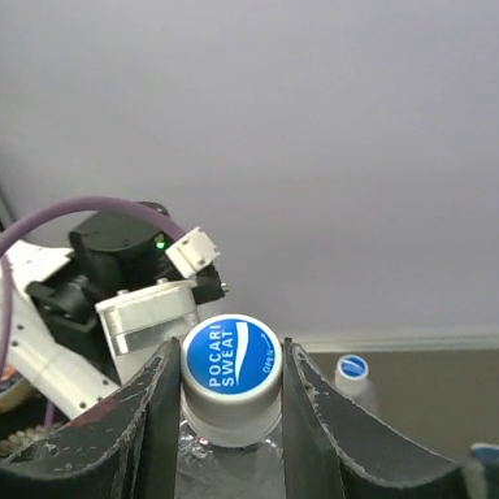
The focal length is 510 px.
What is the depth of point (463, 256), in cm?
74.8
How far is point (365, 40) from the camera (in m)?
0.569
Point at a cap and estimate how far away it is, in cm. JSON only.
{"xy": [230, 358], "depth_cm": 13.4}
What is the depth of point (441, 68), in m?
0.580
